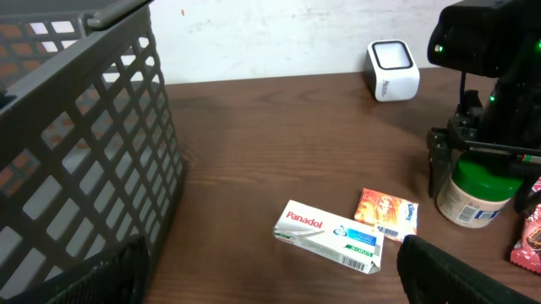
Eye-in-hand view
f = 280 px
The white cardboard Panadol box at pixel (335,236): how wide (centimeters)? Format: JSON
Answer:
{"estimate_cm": 5.2}
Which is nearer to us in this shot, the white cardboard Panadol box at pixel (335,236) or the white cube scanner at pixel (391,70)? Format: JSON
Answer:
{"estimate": "white cardboard Panadol box"}
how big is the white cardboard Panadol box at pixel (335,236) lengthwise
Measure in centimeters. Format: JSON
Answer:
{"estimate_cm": 12.6}
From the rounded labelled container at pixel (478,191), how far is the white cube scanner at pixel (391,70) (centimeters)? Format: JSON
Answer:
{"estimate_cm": 30.7}
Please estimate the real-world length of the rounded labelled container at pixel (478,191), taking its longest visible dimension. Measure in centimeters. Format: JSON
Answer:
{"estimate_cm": 9.4}
